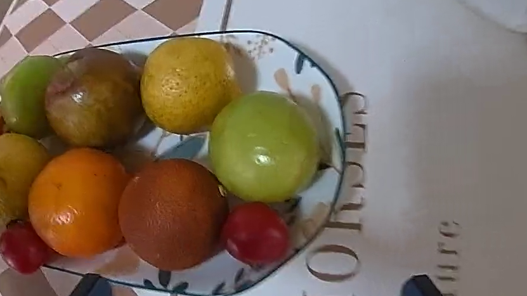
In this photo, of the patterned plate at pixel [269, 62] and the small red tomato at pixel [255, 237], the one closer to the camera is the small red tomato.
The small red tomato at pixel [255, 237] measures 3.0 cm across.
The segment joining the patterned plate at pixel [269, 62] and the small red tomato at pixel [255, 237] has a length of 10.9 cm.
